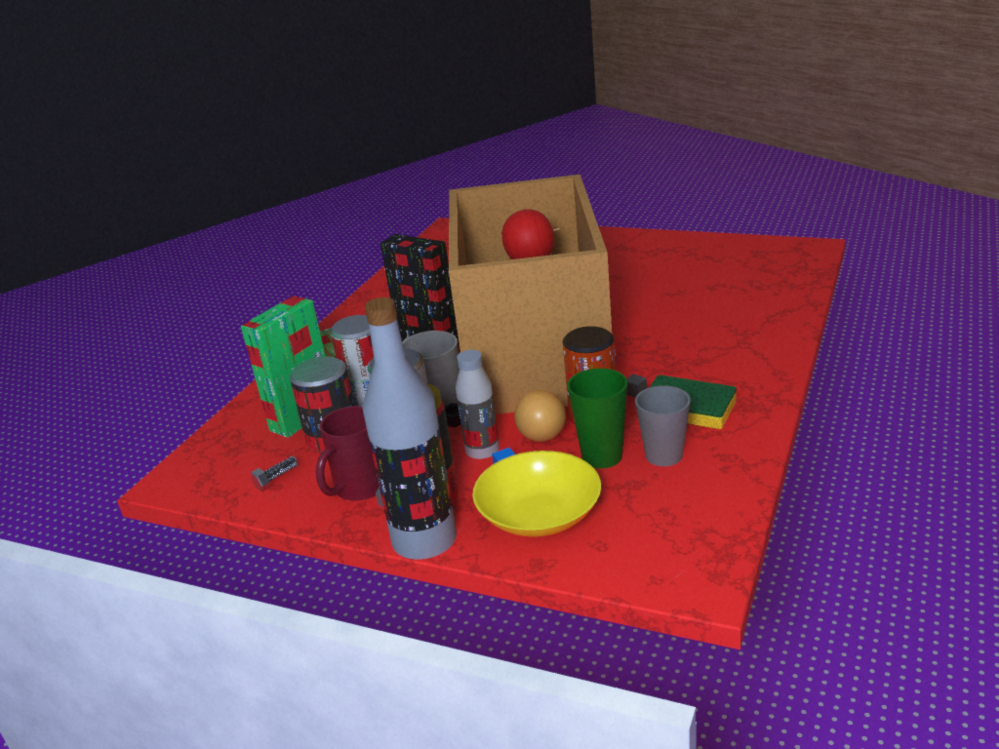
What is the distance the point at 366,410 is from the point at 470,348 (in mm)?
292

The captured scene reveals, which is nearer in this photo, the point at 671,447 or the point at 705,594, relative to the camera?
the point at 705,594

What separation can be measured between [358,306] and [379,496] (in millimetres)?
573

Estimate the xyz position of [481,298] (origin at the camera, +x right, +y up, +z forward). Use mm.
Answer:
(-23, 96, 1236)

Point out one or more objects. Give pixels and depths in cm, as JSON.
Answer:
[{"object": "cup", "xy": [599, 414], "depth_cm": 114.3}, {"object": "can", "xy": [319, 394], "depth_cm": 123.8}]

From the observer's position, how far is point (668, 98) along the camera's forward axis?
15.304ft

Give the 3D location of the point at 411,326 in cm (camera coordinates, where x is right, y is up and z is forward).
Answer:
(-13.7, 7.5, 150.3)

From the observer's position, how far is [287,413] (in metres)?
1.32

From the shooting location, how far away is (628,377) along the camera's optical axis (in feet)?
4.35

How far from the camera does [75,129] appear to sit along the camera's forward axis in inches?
145.34

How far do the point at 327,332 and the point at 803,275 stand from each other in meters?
0.77

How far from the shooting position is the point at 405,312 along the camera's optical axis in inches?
58.85

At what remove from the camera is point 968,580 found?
6.288 feet

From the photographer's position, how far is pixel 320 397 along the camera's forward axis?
124.1 cm

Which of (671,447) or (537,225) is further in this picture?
(537,225)

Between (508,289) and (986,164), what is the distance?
114.57 inches

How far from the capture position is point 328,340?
1450 mm

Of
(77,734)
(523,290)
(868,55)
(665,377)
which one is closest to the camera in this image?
(77,734)
